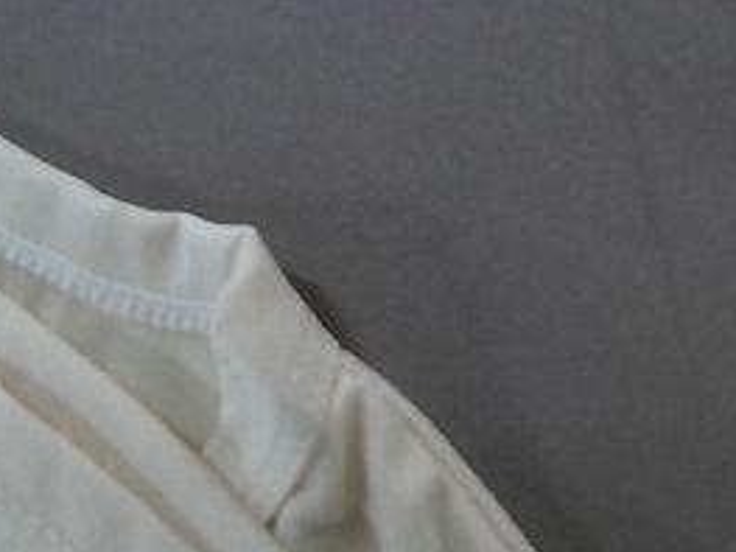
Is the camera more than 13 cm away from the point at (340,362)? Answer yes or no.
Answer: yes
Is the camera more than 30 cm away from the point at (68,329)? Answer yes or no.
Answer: no
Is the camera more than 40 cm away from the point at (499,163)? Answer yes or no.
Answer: no
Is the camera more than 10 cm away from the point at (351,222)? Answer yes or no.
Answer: yes
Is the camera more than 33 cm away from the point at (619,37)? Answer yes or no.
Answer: no
